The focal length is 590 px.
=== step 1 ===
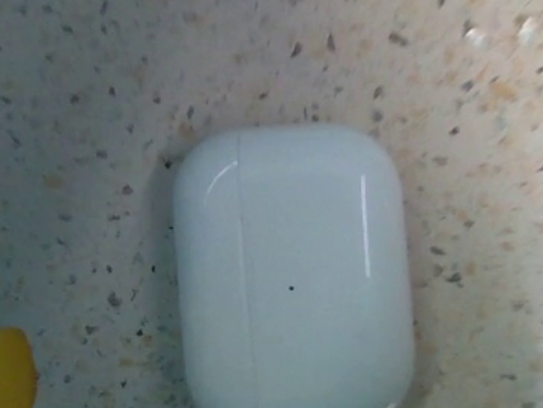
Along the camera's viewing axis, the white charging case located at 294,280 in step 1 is eleven centimetres out.
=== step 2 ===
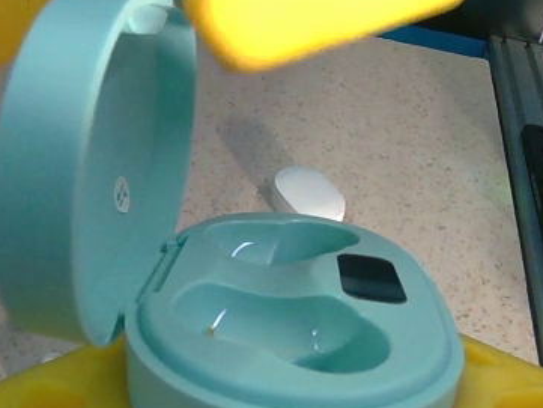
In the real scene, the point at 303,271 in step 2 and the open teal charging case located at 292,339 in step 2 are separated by one centimetre, point to point.
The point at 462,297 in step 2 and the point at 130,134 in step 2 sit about thirty-five centimetres from each other.
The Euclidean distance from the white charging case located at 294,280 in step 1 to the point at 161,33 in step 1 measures six centimetres.
